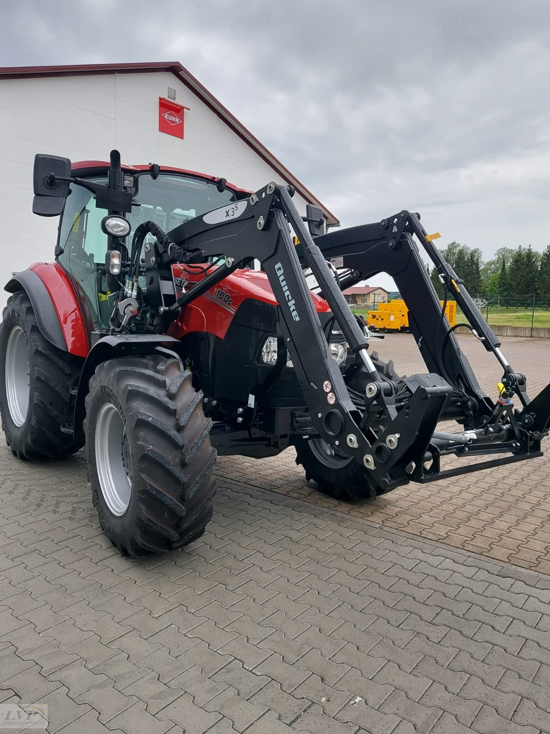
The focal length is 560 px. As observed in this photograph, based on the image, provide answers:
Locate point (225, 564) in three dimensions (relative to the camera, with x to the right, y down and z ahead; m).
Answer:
(-0.30, 1.19, 3.40)

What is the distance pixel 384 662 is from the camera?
253 cm

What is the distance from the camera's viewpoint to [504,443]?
10.9 ft

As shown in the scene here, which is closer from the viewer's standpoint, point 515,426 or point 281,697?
point 281,697

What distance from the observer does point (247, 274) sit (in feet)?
13.8

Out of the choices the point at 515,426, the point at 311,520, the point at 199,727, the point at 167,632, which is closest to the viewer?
the point at 199,727

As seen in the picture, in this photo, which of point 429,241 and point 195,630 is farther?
point 429,241

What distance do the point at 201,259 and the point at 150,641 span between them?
238cm

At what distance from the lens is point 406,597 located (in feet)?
10.3

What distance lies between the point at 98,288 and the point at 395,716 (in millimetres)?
3633

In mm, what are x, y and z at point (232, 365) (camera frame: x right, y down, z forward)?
(-297, -12, 3932)

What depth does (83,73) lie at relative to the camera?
13.4 metres

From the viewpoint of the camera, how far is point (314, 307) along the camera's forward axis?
313cm

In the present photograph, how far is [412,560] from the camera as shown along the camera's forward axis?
359cm

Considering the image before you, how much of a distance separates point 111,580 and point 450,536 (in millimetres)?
2319

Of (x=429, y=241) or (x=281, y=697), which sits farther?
(x=429, y=241)

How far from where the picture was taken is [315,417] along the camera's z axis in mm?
3105

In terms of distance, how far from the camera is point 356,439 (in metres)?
2.87

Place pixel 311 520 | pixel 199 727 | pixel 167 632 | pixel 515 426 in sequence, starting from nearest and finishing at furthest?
pixel 199 727, pixel 167 632, pixel 515 426, pixel 311 520

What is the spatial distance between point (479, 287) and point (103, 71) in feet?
180

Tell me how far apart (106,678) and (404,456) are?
164 centimetres

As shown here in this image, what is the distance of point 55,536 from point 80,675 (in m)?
1.52

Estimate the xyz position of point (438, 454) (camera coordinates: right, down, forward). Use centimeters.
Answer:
(83, 45, 289)
